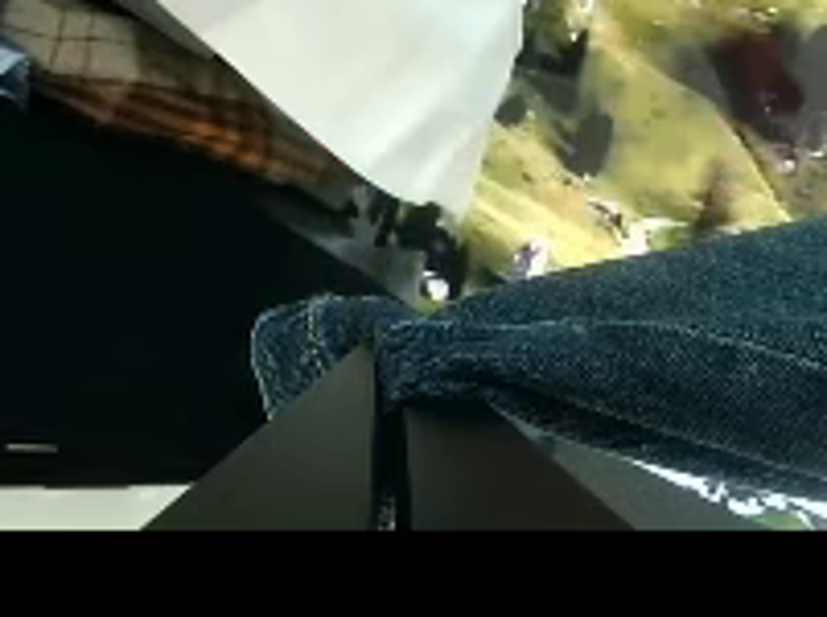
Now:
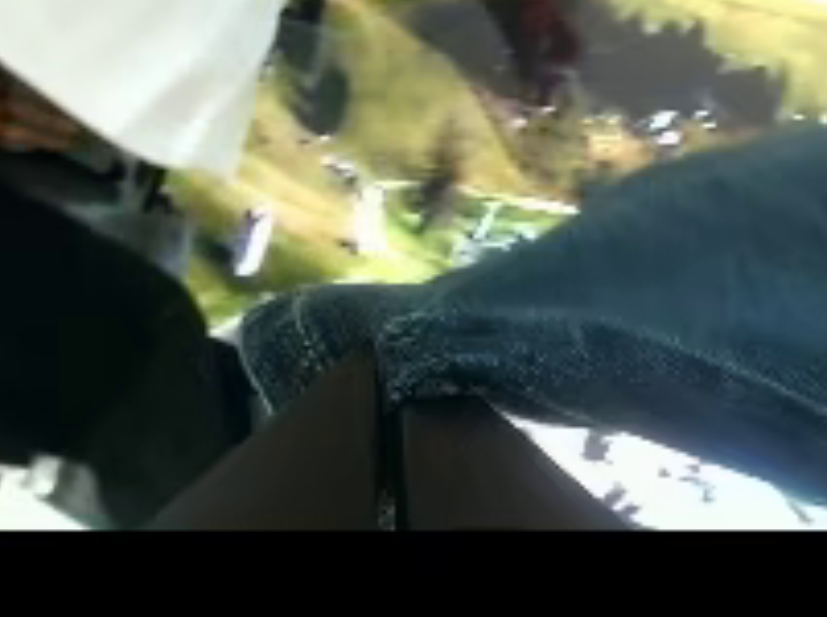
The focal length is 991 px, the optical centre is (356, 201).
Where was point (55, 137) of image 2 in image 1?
[306, 172]
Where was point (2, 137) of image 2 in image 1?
[264, 171]
